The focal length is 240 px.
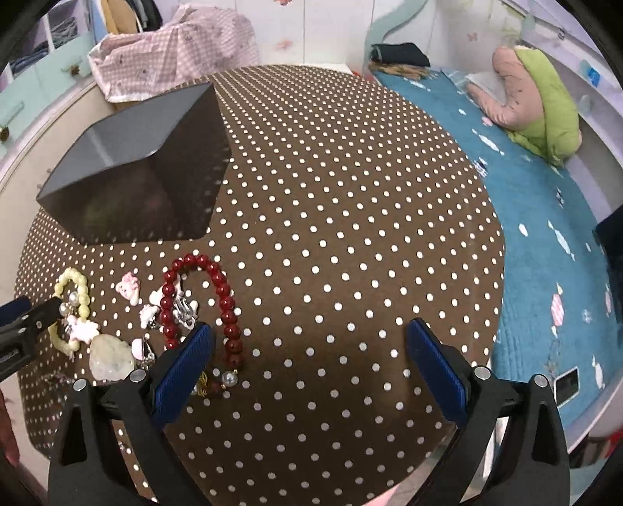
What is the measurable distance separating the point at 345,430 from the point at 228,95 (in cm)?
36.0

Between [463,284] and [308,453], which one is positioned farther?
[463,284]

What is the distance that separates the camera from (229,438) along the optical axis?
0.295 ft

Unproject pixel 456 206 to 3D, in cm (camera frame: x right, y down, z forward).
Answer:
(11.4, -4.0, 15.5)

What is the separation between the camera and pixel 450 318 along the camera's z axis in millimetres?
115

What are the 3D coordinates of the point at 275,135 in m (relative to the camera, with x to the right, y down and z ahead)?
(-0.029, -0.113, 0.197)

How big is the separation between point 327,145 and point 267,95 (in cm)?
13.7

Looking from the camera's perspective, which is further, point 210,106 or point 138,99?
point 138,99

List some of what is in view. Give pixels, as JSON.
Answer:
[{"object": "red bead bracelet", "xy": [227, 317]}]

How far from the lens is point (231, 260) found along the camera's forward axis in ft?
0.45

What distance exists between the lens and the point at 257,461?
0.276 feet

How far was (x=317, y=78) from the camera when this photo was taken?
27.5 centimetres

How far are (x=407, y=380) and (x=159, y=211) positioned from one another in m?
0.16

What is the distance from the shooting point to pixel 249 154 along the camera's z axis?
7.25 inches

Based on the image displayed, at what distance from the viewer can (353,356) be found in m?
0.11

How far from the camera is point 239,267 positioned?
0.444 feet

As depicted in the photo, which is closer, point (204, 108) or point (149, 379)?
point (149, 379)

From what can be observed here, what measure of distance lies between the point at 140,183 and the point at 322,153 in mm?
137
